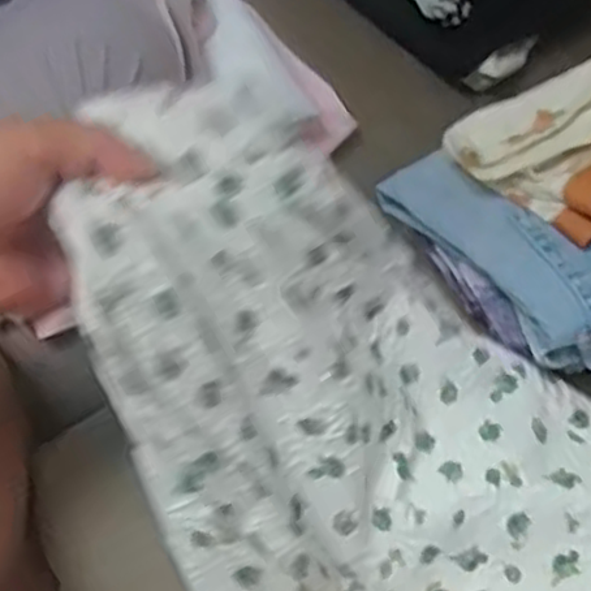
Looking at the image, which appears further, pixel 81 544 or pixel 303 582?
pixel 81 544

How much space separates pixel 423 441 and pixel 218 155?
7.61 inches

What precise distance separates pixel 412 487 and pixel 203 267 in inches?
6.84

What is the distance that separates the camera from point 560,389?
20.33 inches

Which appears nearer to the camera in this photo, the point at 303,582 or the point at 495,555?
the point at 303,582

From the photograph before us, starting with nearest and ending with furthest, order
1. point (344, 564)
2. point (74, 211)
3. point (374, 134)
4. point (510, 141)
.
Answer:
1. point (74, 211)
2. point (344, 564)
3. point (510, 141)
4. point (374, 134)

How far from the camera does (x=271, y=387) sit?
16.47 inches

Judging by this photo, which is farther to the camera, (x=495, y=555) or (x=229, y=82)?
(x=495, y=555)

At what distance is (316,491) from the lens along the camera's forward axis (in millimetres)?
440

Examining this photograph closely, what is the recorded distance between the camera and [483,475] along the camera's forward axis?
1.555ft

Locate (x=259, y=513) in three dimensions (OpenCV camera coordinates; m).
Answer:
(-0.016, 0.098, 0.397)

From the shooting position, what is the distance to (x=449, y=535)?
0.463 metres

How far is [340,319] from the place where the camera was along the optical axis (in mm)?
453

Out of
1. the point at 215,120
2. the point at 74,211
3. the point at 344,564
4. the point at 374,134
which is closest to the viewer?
the point at 74,211

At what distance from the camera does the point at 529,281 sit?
0.484m

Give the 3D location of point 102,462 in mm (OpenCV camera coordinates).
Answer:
(-114, 99, 527)

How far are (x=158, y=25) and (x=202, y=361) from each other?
25.3 centimetres

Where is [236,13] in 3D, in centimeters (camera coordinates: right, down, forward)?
(-3.9, -18.6, 61.5)

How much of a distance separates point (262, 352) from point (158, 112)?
0.378 ft

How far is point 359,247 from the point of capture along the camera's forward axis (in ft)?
1.545

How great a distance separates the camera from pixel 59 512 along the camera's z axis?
0.521 m

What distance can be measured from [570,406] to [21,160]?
0.331 meters

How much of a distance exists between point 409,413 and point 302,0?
387mm
